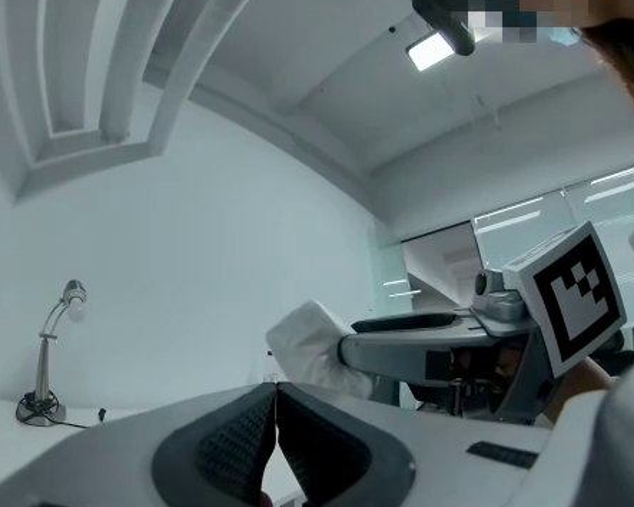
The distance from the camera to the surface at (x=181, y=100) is 64.2cm.
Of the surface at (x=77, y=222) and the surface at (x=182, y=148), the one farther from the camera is the surface at (x=182, y=148).
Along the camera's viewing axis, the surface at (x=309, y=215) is 158.5cm out.
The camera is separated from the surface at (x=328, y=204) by 183.6cm.
